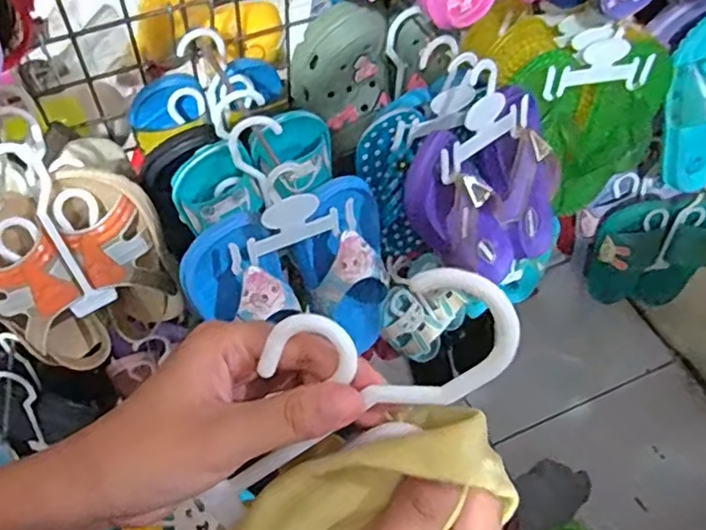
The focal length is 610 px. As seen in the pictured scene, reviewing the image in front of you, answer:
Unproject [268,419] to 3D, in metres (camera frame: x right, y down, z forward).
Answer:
(-0.031, 0.057, 0.224)

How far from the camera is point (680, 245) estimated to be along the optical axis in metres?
0.91

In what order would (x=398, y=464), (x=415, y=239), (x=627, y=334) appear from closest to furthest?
(x=398, y=464), (x=415, y=239), (x=627, y=334)

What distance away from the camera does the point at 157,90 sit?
1.870 ft

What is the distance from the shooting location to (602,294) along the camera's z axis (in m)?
0.99

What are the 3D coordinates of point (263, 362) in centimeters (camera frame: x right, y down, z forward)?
(-3.5, 3.8, 23.7)

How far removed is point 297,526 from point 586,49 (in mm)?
550

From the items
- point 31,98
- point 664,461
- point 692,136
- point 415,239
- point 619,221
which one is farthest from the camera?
point 664,461

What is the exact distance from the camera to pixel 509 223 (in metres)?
0.60

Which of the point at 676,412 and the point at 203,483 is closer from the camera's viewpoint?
the point at 203,483

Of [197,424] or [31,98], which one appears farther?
[31,98]

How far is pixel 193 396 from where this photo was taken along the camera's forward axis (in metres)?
0.23

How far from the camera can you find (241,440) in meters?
0.22

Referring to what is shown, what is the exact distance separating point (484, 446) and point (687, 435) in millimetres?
1005

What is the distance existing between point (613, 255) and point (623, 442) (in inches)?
13.98

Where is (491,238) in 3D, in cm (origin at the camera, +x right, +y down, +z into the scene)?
(13.3, -2.6, 59.5)

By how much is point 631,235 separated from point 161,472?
82.2 cm

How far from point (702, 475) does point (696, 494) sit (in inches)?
1.24

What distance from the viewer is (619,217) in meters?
0.89

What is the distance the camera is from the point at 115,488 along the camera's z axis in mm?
219

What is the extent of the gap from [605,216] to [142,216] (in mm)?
675

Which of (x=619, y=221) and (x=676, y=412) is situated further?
(x=676, y=412)

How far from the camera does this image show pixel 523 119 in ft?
1.86
